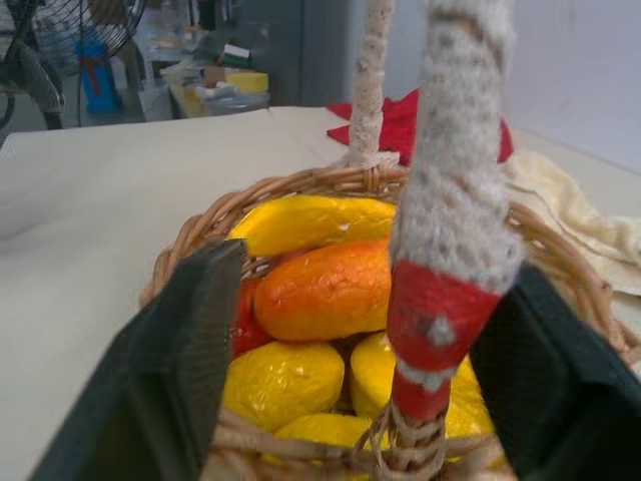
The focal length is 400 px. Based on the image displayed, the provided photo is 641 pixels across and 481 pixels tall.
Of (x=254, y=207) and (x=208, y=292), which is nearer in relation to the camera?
(x=208, y=292)

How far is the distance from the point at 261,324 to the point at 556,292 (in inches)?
5.71

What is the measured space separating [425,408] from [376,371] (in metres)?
0.107

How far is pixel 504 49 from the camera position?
0.062 metres

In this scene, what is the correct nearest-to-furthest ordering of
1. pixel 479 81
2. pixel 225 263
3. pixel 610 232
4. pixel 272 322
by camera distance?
pixel 479 81 < pixel 225 263 < pixel 272 322 < pixel 610 232

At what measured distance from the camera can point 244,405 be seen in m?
0.165

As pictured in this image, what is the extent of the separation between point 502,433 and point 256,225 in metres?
0.156

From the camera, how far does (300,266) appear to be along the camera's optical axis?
19.2cm

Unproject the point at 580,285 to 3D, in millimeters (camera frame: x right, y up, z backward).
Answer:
(124, -22, -185)

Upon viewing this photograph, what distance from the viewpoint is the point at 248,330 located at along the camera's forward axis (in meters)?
0.198

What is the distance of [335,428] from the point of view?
16.1cm

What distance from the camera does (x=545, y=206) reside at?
16.83 inches

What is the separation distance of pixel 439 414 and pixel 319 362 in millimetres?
114

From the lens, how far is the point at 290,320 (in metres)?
0.184

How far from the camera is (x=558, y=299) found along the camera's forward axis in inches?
2.56

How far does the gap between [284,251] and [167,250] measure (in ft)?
0.201

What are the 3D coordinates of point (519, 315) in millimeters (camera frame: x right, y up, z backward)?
(33, -12, -63)

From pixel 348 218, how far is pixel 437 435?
151 millimetres

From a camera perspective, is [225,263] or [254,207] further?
[254,207]

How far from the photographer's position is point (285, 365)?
181 millimetres

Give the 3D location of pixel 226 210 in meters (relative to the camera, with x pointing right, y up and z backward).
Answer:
(-0.049, 0.015, -0.220)

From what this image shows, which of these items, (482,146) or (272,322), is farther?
(272,322)

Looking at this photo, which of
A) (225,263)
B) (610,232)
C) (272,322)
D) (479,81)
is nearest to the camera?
(479,81)
